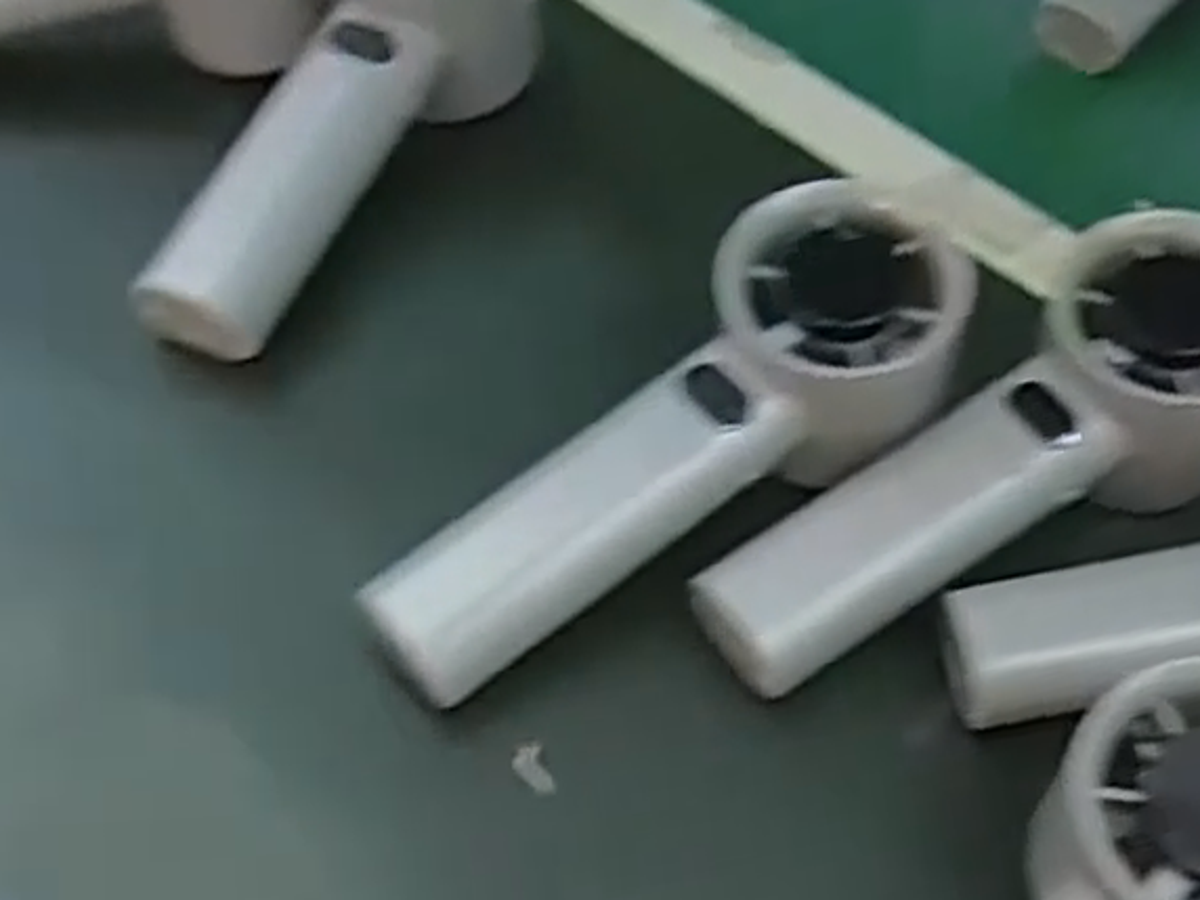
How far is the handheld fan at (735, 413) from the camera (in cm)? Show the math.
Edges: (431, 705), (926, 218)
Actual size ≈ 16.3 cm
Size in the image = sqrt((926 - 431)^2 + (705 - 218)^2) = 694 px
Focal length ≈ 1480 px
Depth = focal length * actual size / size in the image = 1480 * 16.3 / 694 = 34.8 cm
